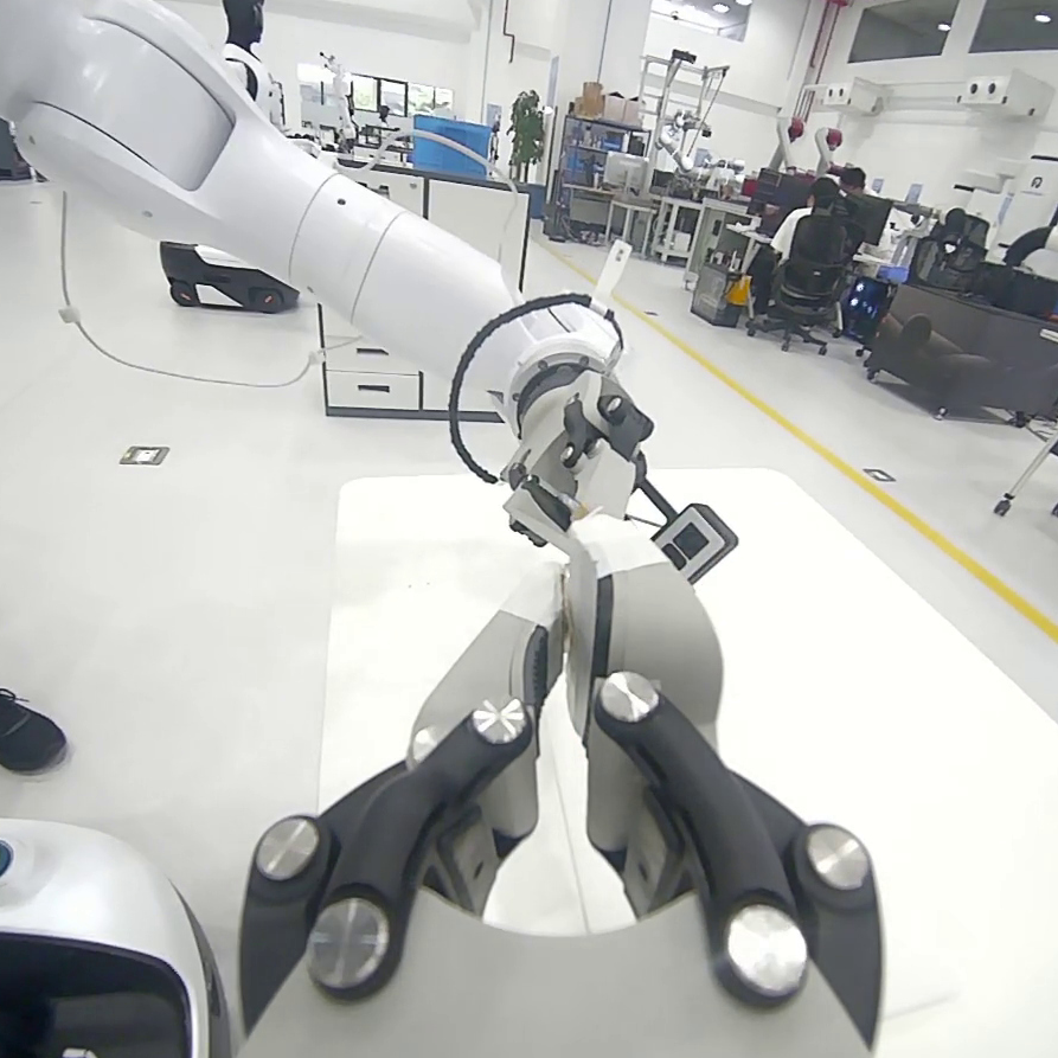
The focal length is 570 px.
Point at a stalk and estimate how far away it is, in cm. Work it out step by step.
Position in the image: (692, 538)
Edges: (675, 516), (717, 563)
Size in pixels = sqrt((717 - 675)^2 + (563 - 516)^2) = 63 px
Physical size: about 3.7 cm
Distance = focal length * physical size / size in pixels = 570 * 3.7 / 63 = 33.5 cm
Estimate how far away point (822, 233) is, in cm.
424.1
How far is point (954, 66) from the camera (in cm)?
502.4
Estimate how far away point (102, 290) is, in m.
3.345
